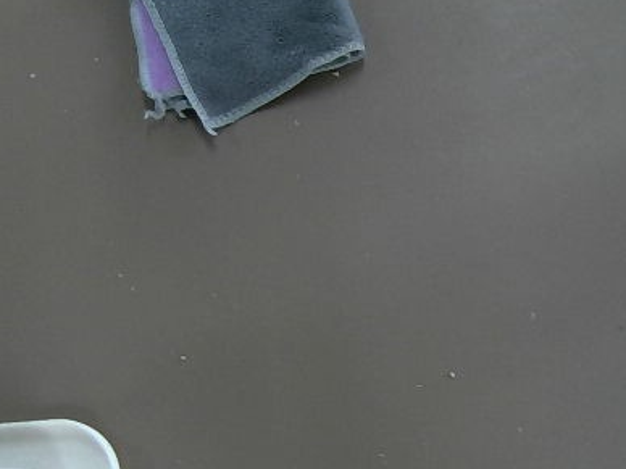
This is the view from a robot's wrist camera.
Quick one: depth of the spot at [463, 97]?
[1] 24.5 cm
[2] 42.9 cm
2
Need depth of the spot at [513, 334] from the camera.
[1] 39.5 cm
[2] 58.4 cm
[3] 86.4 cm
1
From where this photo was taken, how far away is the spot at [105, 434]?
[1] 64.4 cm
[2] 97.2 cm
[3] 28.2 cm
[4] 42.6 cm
4
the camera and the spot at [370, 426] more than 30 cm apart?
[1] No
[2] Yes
2
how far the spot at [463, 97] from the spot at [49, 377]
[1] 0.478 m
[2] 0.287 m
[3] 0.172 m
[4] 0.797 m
2
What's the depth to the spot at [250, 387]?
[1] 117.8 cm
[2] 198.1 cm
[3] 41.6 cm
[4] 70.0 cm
3
